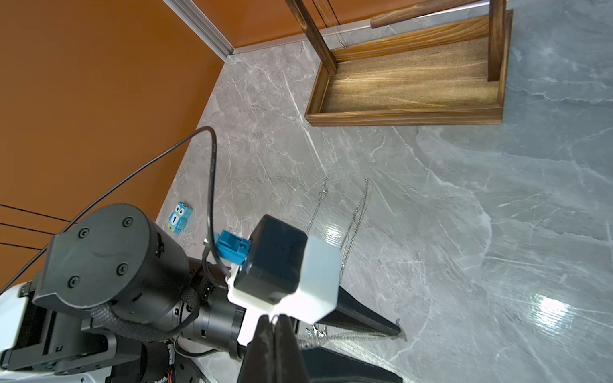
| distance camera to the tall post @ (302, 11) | 17.8 inches |
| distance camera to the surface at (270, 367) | 2.9 inches |
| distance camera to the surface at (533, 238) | 13.7 inches |
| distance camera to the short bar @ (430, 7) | 13.3 inches |
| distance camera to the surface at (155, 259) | 6.3 inches |
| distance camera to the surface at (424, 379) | 13.9 inches |
